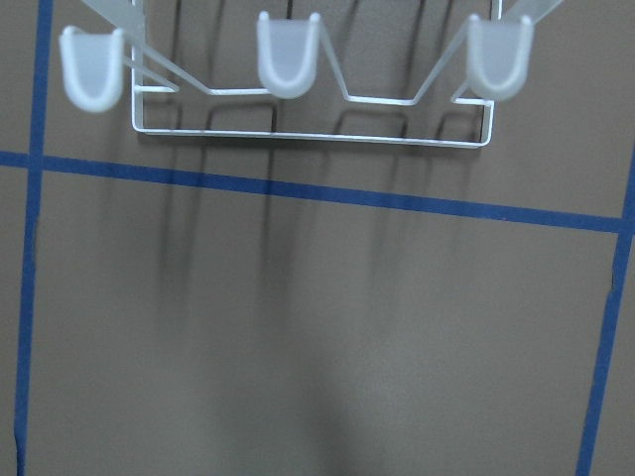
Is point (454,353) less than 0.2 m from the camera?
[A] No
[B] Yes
A

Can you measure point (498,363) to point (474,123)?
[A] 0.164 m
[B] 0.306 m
A

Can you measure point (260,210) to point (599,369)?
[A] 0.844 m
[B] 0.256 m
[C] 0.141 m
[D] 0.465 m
B

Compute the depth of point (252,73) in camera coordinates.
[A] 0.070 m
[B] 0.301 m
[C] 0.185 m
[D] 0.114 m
B

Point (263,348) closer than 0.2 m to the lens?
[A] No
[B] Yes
A

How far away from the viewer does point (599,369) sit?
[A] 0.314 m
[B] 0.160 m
A

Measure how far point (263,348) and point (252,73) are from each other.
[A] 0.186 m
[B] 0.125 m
A

